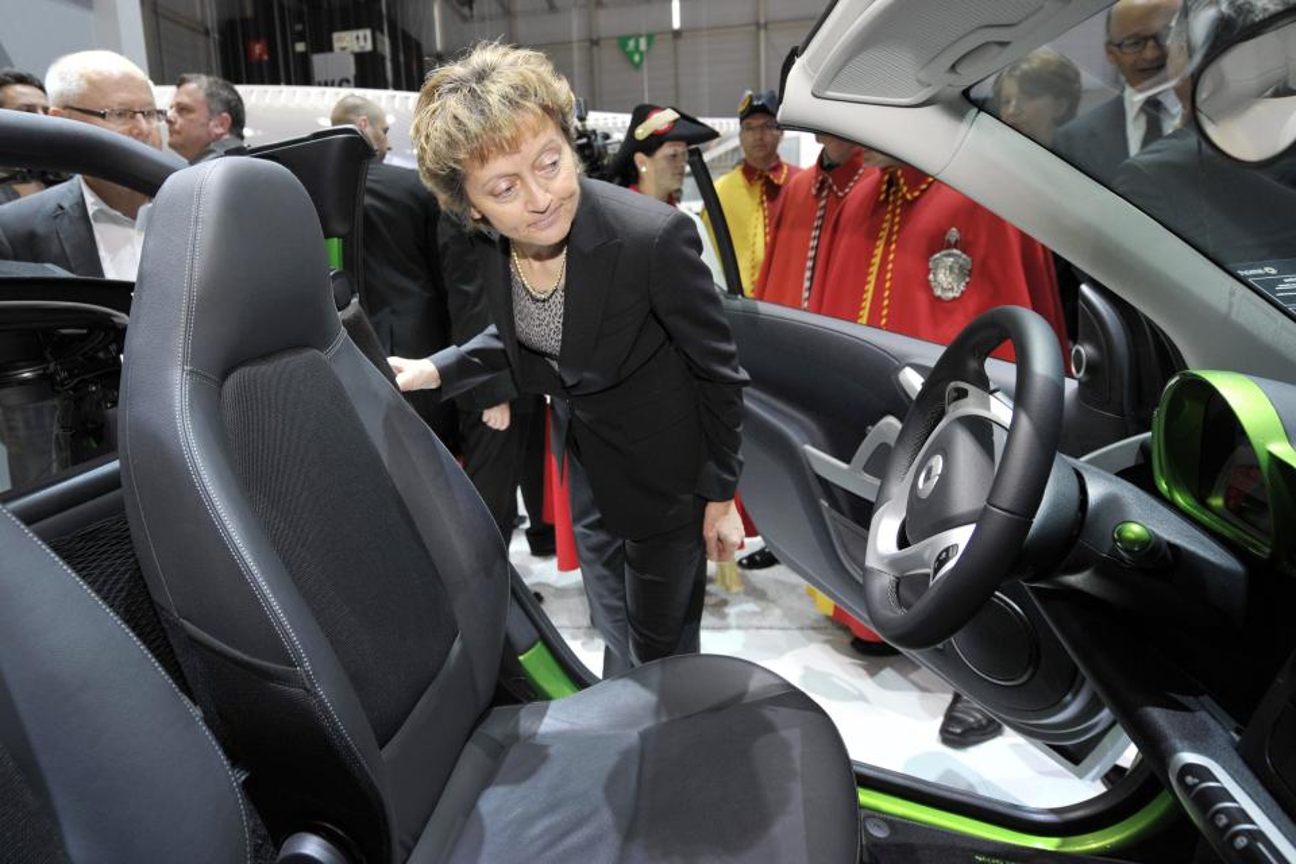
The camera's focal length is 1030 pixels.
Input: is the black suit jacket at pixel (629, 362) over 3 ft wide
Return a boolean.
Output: False
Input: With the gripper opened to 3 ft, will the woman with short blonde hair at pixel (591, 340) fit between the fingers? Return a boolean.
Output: True
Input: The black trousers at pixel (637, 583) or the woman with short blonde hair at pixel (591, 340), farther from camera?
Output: black trousers
